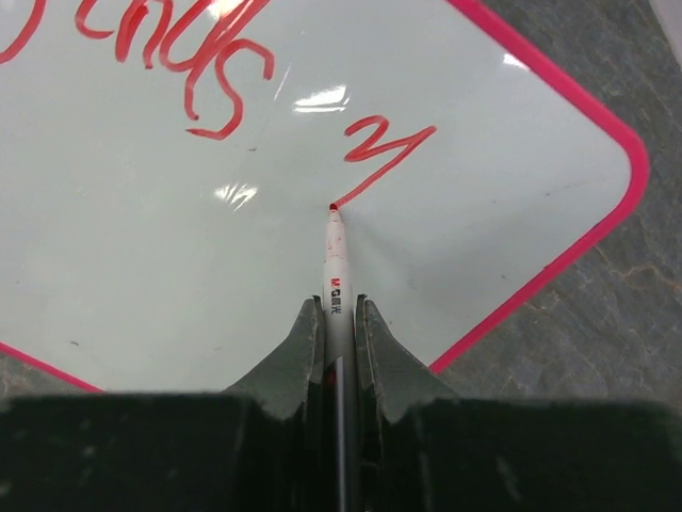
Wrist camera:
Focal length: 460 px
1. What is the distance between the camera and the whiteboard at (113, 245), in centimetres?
21.3
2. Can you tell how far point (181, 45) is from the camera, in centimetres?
16.2
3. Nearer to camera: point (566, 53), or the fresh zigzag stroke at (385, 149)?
fresh zigzag stroke at (385, 149)
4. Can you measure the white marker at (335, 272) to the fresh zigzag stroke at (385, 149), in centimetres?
5.9
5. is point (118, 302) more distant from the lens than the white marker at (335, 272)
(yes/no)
Yes.
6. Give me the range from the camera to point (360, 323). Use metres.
0.115
